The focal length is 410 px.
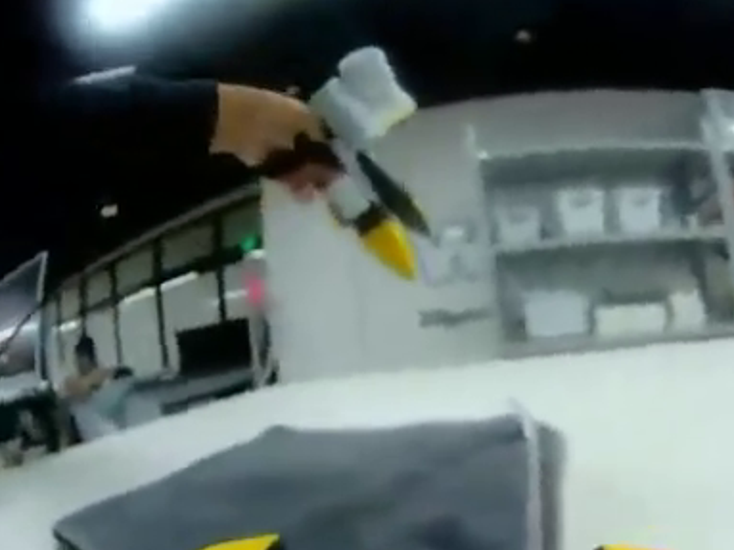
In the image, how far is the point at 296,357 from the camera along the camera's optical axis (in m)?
3.001

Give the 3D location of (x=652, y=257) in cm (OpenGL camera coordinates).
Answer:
(192.2, 21.6, -231.4)

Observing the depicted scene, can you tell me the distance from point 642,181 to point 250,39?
2.807m

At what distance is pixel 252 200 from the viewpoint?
408.5 cm

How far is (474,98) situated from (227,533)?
10.713 ft

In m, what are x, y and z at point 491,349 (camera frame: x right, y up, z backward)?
(0.839, -0.494, -2.629)

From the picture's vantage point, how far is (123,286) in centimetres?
470.5

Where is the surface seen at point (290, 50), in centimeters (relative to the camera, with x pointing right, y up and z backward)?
(-56.0, 154.5, -244.7)

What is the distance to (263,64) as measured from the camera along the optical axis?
100.25 inches

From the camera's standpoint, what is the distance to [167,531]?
0.699ft

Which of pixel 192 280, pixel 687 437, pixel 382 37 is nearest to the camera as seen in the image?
pixel 687 437

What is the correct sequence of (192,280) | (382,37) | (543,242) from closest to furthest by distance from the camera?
(543,242) → (382,37) → (192,280)

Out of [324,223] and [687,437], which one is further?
[324,223]

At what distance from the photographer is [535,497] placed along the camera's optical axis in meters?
0.201

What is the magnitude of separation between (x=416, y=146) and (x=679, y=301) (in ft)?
7.028

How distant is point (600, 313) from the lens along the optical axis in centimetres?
211.2

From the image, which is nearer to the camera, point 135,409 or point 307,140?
point 307,140

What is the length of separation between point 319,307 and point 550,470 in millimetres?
2772

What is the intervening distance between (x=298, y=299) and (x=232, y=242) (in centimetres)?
149.7

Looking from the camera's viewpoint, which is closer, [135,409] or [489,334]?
[135,409]

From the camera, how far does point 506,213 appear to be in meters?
2.274

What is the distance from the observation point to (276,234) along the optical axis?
3151 mm

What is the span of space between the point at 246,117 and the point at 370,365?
8.687ft
